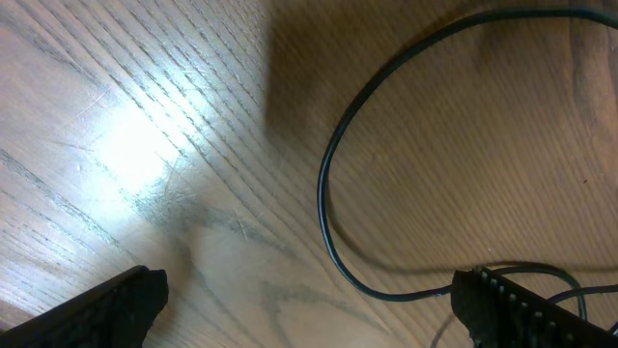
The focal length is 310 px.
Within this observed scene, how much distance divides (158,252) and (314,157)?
0.380 feet

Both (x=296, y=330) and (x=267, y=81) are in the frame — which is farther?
(x=296, y=330)

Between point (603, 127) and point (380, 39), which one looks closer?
point (380, 39)

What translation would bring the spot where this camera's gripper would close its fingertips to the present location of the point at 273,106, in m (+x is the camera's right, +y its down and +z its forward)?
(-0.018, -0.069, 0.065)

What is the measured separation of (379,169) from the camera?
181mm

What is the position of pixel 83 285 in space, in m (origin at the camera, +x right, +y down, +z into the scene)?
(-0.149, 0.072, 0.203)

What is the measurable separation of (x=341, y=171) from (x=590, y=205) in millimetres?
169

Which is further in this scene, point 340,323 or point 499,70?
point 340,323

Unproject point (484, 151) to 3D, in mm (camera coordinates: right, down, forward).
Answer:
(100, -14, 180)

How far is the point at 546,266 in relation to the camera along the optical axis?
0.738 ft

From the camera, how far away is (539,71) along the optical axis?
161 mm

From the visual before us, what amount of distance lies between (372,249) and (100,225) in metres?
0.168

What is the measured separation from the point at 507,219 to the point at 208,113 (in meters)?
0.196

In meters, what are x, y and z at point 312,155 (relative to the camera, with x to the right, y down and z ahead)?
(0.001, -0.011, 0.174)

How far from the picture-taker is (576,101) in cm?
17.0

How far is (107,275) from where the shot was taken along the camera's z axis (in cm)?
20.2

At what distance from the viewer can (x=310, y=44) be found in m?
0.148

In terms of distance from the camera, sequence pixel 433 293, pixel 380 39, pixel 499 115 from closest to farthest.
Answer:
pixel 380 39 → pixel 499 115 → pixel 433 293

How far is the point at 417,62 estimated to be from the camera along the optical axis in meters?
0.155

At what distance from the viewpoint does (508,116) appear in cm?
17.1

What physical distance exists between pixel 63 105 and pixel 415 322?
26.7 centimetres

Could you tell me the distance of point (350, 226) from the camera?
19.7 cm

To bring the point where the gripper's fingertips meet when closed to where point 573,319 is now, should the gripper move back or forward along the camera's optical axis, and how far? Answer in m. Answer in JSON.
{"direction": "back", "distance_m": 0.032}

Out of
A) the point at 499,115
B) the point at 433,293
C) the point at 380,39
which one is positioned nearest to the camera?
the point at 380,39

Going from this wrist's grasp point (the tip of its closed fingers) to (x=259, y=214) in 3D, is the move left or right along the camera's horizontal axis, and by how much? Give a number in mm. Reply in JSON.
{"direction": "left", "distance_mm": 30}

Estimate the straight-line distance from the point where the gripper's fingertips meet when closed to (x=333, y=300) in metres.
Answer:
0.142

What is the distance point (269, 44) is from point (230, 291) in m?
0.160
